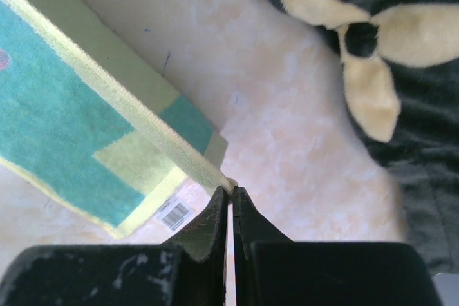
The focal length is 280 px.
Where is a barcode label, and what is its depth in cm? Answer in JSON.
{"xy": [175, 212], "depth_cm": 26.2}
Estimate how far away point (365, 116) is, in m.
0.22
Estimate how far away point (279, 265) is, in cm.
3.2
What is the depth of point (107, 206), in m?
0.24
